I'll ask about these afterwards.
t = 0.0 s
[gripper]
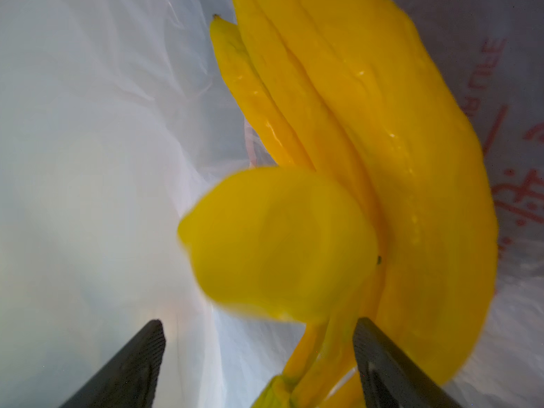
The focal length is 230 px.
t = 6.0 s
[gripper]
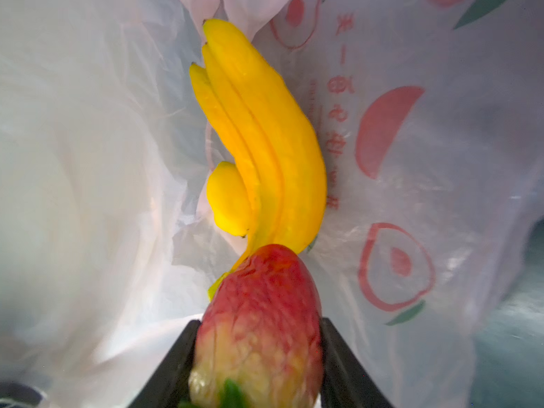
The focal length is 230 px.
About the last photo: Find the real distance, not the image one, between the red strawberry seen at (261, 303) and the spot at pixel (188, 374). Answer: approx 1.3 inches
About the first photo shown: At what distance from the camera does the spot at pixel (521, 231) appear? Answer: Roughly 3.9 inches from the viewpoint.
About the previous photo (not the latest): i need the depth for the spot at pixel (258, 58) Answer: Roughly 4.0 inches from the viewpoint.
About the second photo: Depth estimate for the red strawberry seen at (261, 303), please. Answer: 3.2 inches or so.
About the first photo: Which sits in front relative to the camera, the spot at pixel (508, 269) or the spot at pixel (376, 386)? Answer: The spot at pixel (376, 386).
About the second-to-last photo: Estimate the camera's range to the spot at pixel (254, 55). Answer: The depth is 4.0 inches.
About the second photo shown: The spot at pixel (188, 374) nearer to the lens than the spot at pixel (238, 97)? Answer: Yep
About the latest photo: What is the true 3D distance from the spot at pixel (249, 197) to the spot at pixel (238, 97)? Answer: 2.8 inches or so.
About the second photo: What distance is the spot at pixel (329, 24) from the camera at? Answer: The depth is 6.5 inches.
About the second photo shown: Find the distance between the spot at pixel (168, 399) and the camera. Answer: Somewhere near 2.6 inches.
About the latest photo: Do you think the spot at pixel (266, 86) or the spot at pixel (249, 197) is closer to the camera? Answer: It looks like the spot at pixel (266, 86) is nearer.
